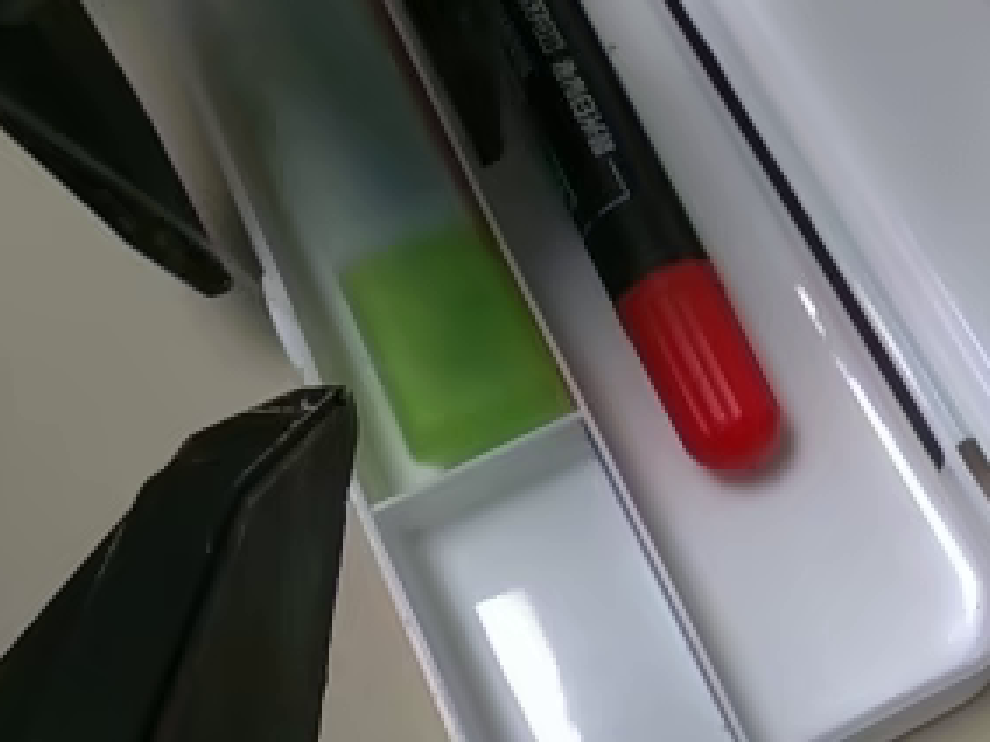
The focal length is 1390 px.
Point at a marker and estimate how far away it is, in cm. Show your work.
Location: (680, 320)
Edges: (565, 193), (652, 149)
Apparent size = √((652 - 565)² + (193 - 149)²) = 97 px
Real size ≈ 1.6 cm
Distance from the camera = focal length · real size / apparent size = 1390 · 1.6 / 97 = 22.9 cm
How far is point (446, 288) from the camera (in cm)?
22.4
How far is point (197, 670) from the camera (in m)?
0.08
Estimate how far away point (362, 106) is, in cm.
23.9
